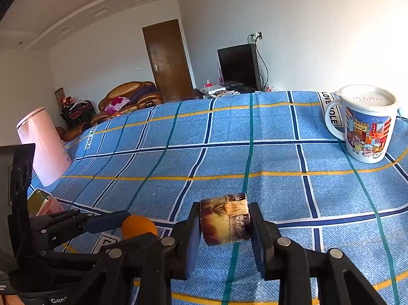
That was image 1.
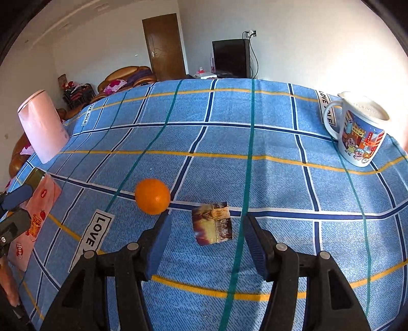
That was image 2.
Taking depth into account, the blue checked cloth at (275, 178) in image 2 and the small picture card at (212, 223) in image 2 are ten centimetres apart.
